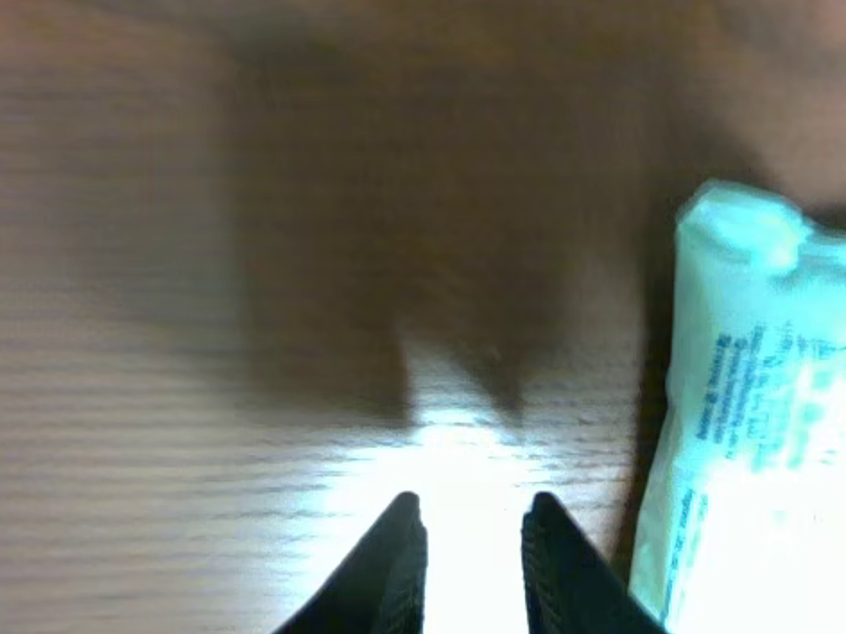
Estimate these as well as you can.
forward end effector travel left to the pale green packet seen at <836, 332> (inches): 0.6
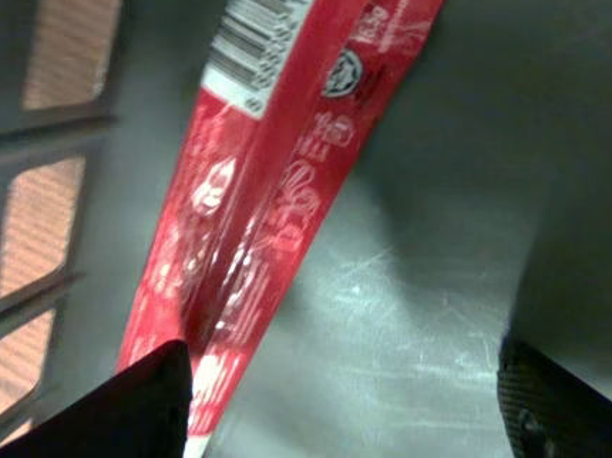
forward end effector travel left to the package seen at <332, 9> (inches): 0.4
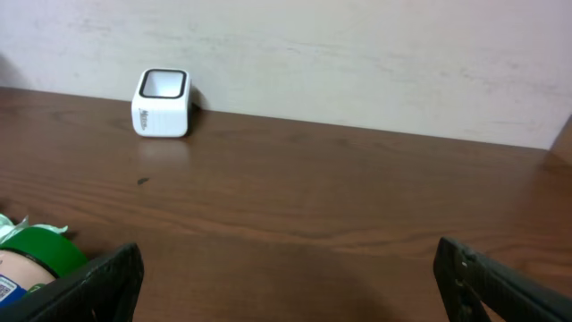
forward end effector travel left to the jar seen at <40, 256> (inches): 3.4
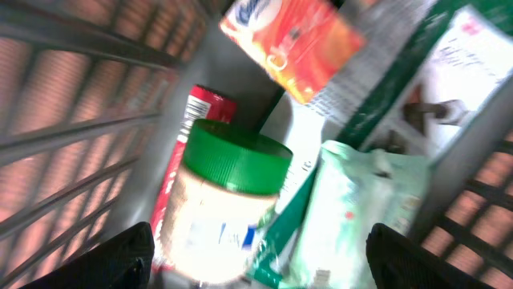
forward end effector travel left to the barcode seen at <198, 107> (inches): 4.2
